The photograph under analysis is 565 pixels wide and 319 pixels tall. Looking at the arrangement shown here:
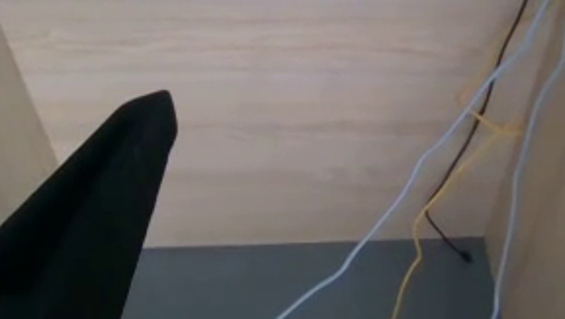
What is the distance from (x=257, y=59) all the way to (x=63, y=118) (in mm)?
341

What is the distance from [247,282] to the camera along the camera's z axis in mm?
1280

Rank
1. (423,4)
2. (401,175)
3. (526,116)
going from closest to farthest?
1. (423,4)
2. (526,116)
3. (401,175)

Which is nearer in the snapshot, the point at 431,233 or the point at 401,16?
the point at 401,16

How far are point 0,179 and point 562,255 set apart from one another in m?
0.82

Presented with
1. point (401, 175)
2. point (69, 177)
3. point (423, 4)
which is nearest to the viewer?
point (69, 177)

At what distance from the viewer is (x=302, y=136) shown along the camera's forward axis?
43.84 inches

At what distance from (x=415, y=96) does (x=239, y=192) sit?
0.39m

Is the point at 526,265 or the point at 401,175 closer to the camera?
the point at 526,265

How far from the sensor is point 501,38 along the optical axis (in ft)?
3.07

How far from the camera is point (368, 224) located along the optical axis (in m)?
1.30

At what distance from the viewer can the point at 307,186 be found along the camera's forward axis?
1.21 m

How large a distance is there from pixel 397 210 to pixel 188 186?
1.320ft

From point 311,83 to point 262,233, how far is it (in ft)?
1.36

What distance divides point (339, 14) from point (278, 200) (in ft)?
1.45

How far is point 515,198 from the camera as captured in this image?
43.49 inches

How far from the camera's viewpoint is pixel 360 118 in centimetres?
107.7

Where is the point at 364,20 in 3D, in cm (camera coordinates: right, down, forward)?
(12.1, -20.2, 92.5)

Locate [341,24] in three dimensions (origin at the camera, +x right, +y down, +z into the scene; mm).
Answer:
(87, -197, 934)

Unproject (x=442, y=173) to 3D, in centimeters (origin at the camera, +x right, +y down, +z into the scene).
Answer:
(30.1, 2.7, 117.5)

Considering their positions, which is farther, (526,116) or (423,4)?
(526,116)

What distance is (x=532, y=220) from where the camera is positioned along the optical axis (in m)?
1.02

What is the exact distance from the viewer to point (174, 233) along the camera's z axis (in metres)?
1.33
